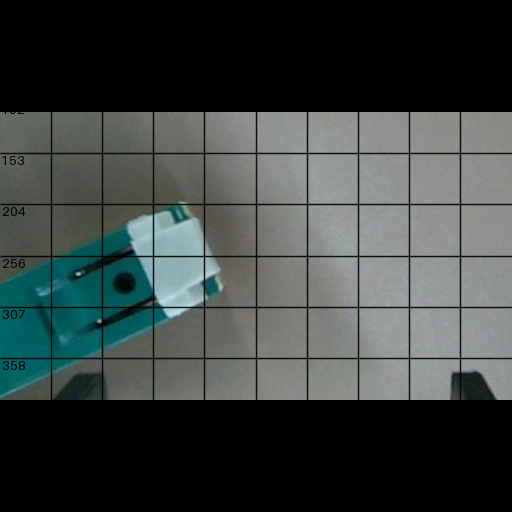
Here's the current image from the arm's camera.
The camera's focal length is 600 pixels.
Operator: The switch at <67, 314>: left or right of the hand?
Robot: left
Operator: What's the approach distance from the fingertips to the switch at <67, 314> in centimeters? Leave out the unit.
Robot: 8.0
